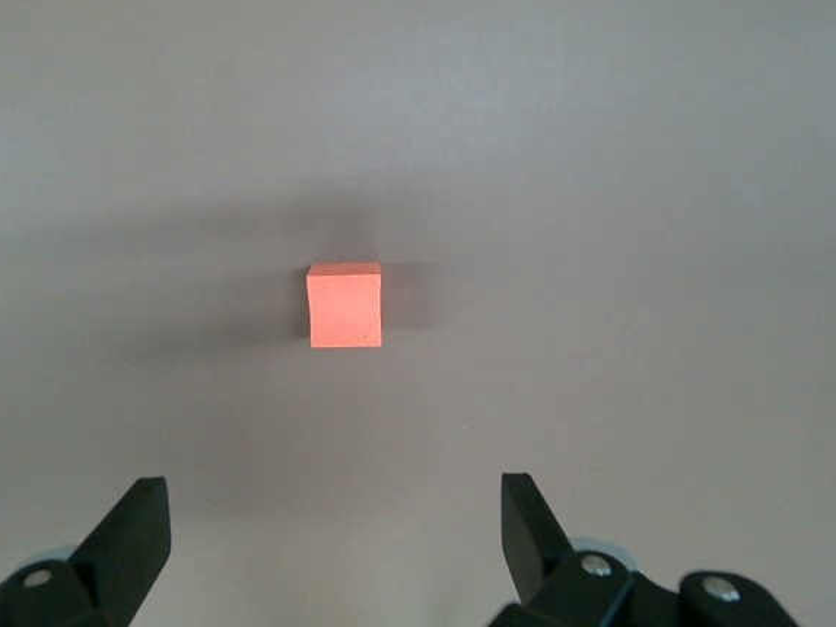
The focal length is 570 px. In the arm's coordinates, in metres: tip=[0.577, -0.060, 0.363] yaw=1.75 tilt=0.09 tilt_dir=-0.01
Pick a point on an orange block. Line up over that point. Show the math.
Orange block: pixel (345, 305)
Going straight down, the gripper lands at: (362, 276)
Gap right in the picture ≈ -0.014 m
Gap up in the picture ≈ -0.024 m
Picture right, in the arm's axes = (cos(yaw), sin(yaw)) = (cos(1.75), sin(1.75)) = (-0.178, 0.984)
Picture up, in the arm's axes = (-sin(yaw), cos(yaw)) = (-0.984, -0.178)
Move = gap right × picture right + gap up × picture up = -0.014 × (-0.178, 0.984) + (-0.024) × (-0.984, -0.178) = (0.026, -0.010) m
Goal = tip + move = (0.577, -0.060) + (0.026, -0.010) = (0.603, -0.070) m
Length of the move = √(0.026² + (-0.010)²) = 0.028 m
Lined up to begin with (within 0.02 m)? 0.028 ≥ 0.02, so no
